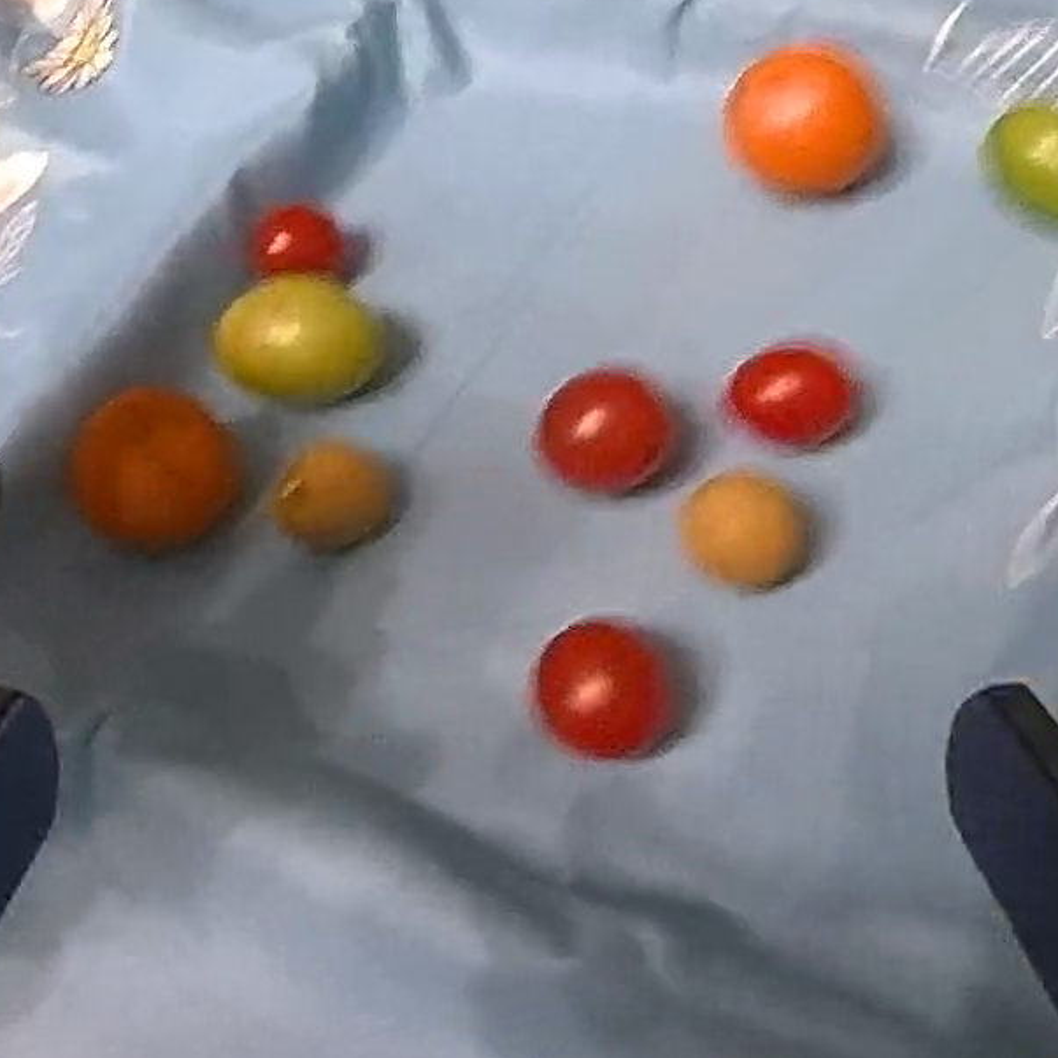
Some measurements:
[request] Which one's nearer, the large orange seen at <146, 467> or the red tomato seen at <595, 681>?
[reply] The red tomato.
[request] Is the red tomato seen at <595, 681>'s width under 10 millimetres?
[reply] Nope.
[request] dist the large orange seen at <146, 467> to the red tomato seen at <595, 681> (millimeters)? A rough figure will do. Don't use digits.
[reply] One hundred twenty-two millimetres.
